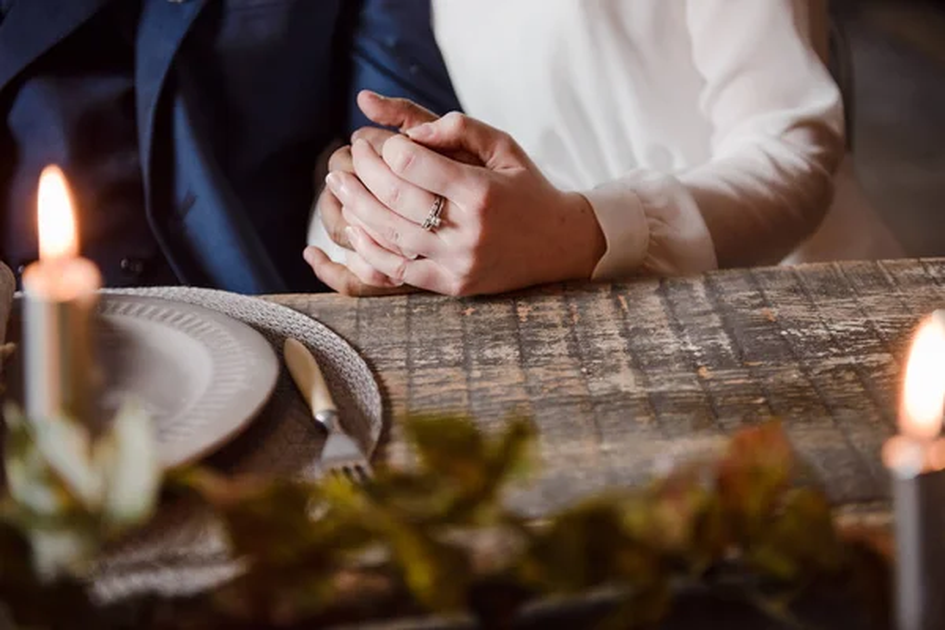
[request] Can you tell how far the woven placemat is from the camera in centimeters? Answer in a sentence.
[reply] From the viewpoint of this photo, the woven placemat is 109.6 centimetres away.
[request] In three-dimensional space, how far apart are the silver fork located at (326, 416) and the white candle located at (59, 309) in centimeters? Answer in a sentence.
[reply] A straight line from the silver fork located at (326, 416) to the white candle located at (59, 309) would be 28.2 centimetres long.
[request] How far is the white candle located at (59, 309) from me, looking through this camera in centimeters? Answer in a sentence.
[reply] From the lens, the white candle located at (59, 309) is about 86.3 centimetres away.
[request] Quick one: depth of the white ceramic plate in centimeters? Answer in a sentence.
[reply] From where the picture was taken, the white ceramic plate is about 115.2 centimetres away.
